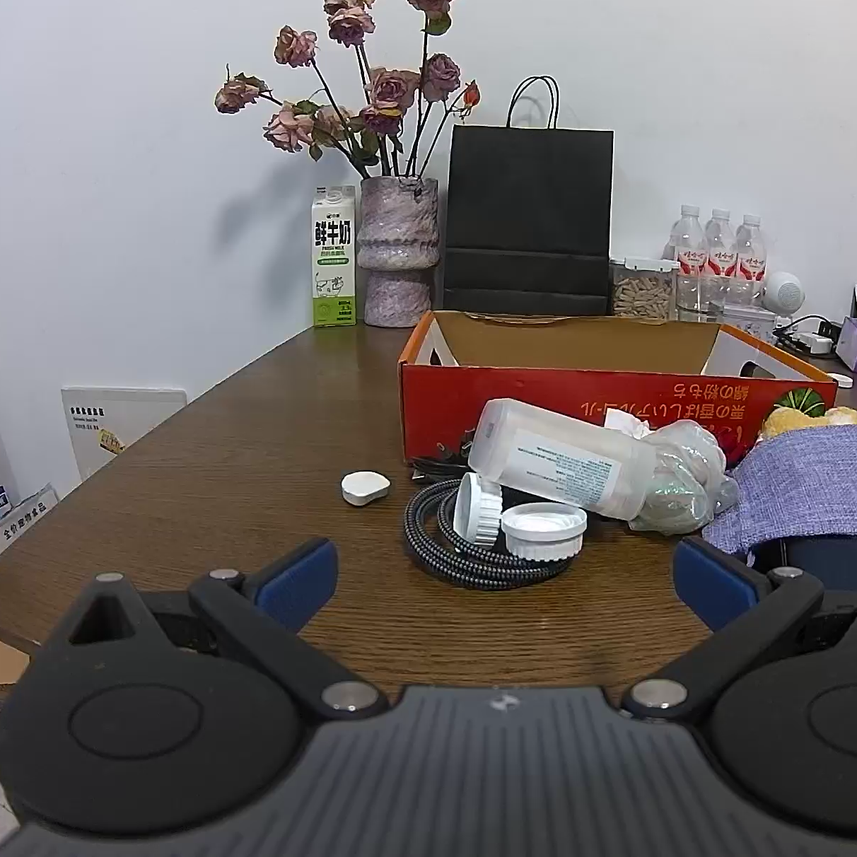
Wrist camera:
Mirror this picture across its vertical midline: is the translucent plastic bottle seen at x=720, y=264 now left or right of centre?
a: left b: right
a: left

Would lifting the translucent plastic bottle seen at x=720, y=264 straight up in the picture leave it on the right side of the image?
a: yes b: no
a: yes

